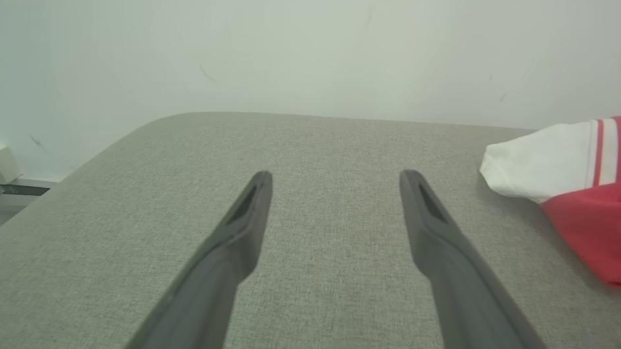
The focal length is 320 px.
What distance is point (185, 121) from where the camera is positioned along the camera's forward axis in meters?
0.493

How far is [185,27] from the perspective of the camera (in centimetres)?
60.6

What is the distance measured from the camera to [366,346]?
0.188 meters

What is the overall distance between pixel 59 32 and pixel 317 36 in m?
0.524

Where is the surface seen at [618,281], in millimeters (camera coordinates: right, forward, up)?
(204, 190, -72)

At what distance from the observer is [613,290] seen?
7.95 inches

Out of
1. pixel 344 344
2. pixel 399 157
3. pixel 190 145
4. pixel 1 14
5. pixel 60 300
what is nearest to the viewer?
pixel 344 344

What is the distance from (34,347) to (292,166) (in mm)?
240

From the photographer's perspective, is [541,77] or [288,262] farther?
[541,77]

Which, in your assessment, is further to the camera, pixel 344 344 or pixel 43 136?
pixel 43 136

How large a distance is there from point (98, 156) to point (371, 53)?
46.3cm

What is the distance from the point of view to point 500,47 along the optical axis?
0.539 m

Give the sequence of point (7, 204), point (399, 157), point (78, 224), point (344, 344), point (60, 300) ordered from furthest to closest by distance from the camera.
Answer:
point (7, 204)
point (399, 157)
point (78, 224)
point (60, 300)
point (344, 344)

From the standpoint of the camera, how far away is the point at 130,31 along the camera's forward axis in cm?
62.5

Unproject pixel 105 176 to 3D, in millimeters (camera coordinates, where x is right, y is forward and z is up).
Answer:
(-220, 353, -2)

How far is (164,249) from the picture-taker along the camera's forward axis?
0.255 meters

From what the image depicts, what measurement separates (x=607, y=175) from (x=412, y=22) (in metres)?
0.428

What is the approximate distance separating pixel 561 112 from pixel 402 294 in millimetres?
596

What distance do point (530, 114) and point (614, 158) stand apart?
436 millimetres

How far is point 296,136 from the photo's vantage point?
0.411 meters

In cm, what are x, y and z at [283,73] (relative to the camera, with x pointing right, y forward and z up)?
(-5.1, 62.0, 19.7)

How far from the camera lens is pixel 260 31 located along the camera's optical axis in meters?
0.589
